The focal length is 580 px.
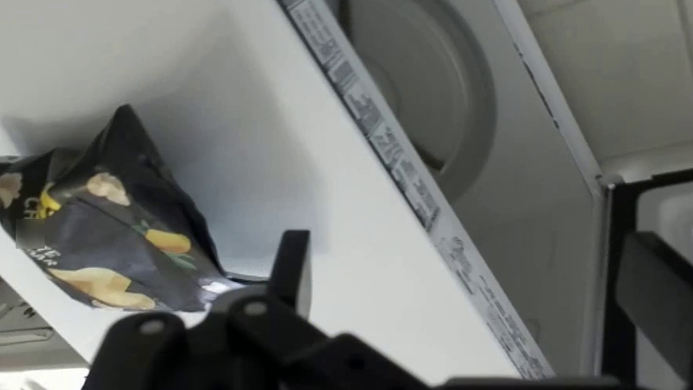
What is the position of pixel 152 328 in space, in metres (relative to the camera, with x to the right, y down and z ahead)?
(-0.035, 0.024, 0.106)

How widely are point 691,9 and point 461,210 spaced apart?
0.26m

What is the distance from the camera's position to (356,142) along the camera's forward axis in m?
0.24

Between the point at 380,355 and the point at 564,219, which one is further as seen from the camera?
the point at 564,219

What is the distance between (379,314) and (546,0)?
32.5cm

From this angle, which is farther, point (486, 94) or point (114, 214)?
point (486, 94)

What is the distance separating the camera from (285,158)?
264 millimetres

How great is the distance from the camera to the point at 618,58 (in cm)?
48.5

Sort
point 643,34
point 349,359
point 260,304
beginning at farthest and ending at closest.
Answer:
point 643,34, point 260,304, point 349,359

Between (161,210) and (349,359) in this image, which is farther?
(161,210)

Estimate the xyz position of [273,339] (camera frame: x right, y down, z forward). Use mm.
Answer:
(-13, 26, 105)

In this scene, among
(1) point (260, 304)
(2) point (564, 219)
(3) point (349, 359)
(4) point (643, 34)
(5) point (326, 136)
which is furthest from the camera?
(2) point (564, 219)

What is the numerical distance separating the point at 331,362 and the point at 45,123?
289 mm

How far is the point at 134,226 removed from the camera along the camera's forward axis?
27.6 centimetres

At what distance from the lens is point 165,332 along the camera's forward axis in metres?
0.11

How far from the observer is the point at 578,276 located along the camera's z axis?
0.49 metres

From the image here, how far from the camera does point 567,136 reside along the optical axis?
498 mm

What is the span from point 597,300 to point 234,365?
416mm

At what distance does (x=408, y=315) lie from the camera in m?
0.29

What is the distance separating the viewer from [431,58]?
494mm

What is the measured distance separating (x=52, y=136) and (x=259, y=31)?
16.2cm

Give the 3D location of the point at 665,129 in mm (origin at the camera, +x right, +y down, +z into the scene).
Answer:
(281, -57, 503)

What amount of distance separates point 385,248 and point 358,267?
0.02m
